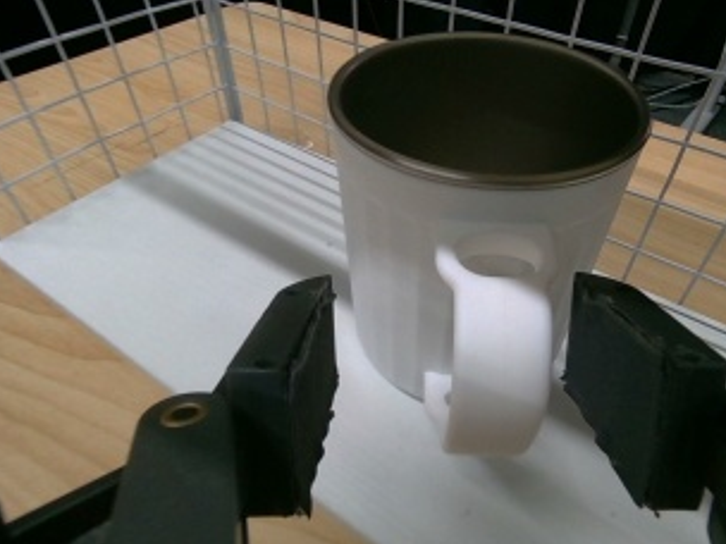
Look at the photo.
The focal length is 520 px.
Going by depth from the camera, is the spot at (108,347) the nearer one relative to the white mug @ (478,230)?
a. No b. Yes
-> a. No
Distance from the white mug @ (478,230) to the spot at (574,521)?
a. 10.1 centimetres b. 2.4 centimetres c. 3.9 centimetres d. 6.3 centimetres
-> a. 10.1 centimetres
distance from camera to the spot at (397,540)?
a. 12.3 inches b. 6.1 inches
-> b. 6.1 inches
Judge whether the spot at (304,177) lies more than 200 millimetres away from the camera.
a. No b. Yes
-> b. Yes
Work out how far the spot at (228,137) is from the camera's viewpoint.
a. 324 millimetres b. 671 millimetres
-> a. 324 millimetres
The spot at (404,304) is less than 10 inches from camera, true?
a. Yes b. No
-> a. Yes
